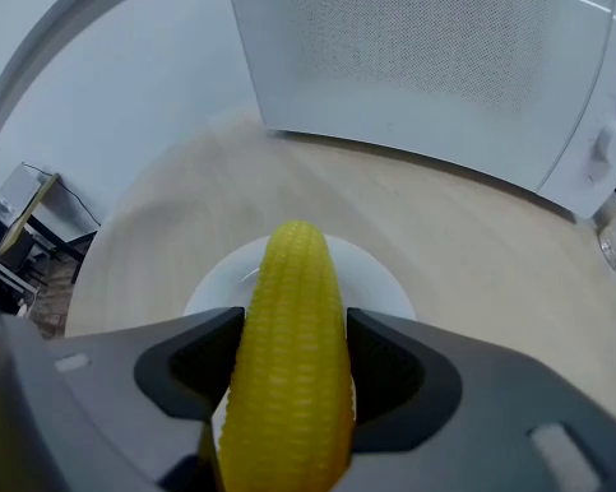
Between the spot at [334, 54] and the white plate at [385, 277], what's the distance (inches)?

That's roughly 8.1 inches.

What is the distance between the camera and the white plate at [385, 277] (inches)?

Roughly 5.0 inches from the viewpoint.

Report the point-to-point distance between the corn cob at [290, 332] and the spot at [462, 163]. Report lengths in inches.

~8.9 inches

Depth-wise, which is further back, the corn cob at [290, 332] or the spot at [462, 163]?

It would be the spot at [462, 163].

How far from the camera would you say the spot at [417, 335] is (inches)?

2.4 inches or so.

